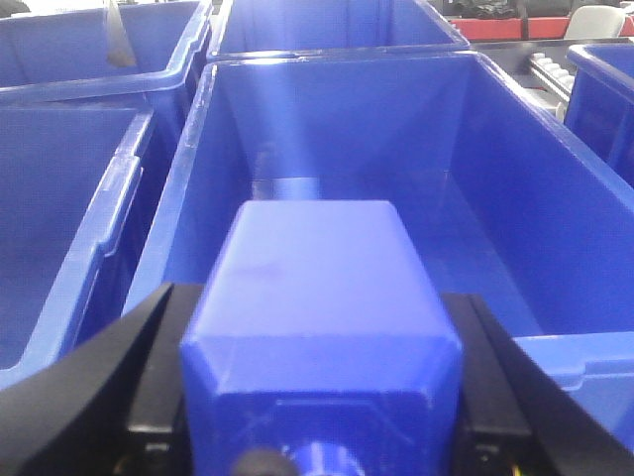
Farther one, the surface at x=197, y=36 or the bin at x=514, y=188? surface at x=197, y=36
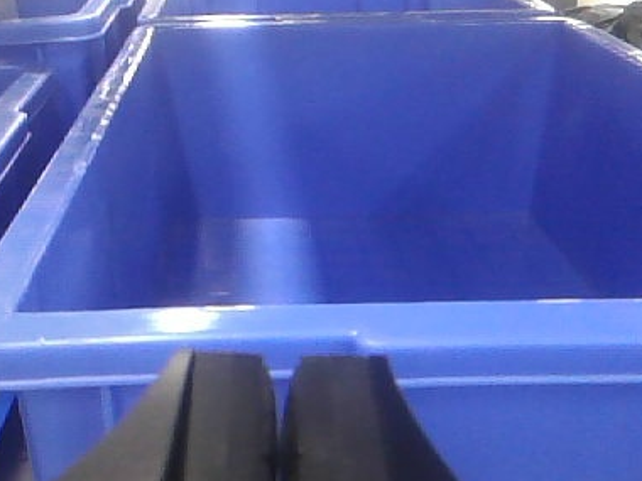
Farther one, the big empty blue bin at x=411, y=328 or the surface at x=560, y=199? surface at x=560, y=199
